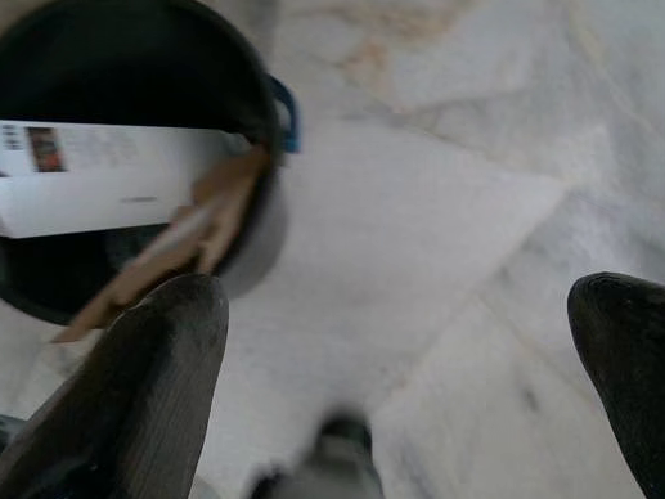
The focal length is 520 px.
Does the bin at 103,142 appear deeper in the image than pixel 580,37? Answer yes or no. No.
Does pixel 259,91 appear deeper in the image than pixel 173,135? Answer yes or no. No.
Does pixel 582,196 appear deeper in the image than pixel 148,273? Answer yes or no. Yes.
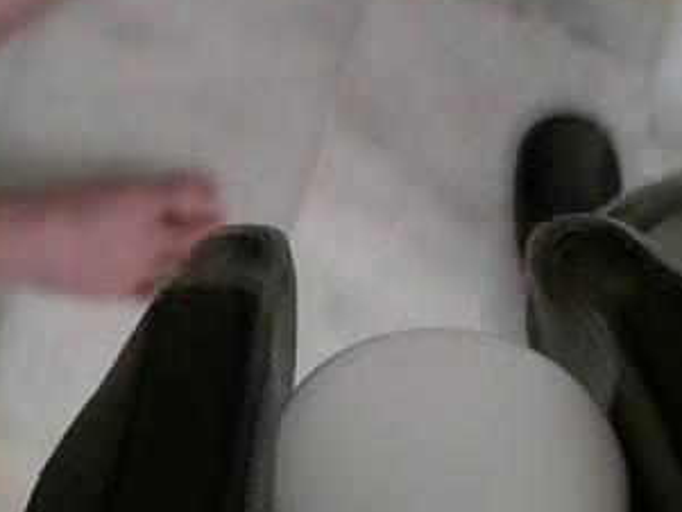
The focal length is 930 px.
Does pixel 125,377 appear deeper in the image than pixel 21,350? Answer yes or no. No.
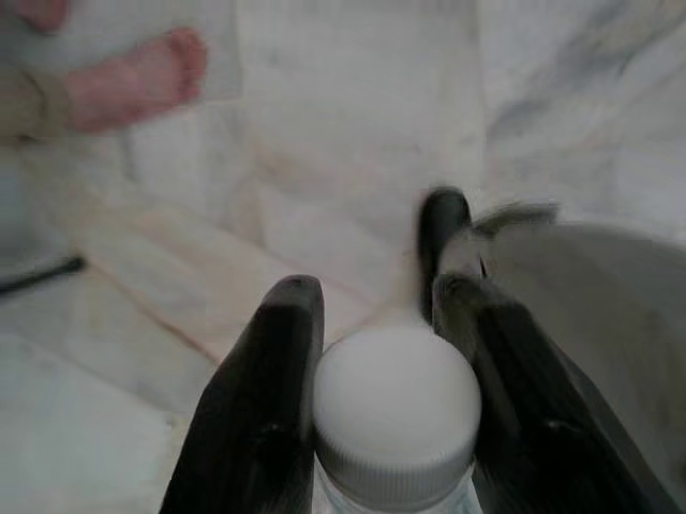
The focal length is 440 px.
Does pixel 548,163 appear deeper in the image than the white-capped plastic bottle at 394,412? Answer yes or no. Yes.
